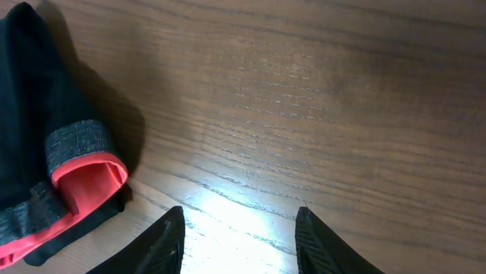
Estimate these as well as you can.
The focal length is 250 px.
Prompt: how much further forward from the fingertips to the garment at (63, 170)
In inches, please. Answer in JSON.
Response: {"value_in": 4}

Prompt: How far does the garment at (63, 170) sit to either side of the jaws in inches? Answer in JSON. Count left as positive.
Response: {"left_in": 6}

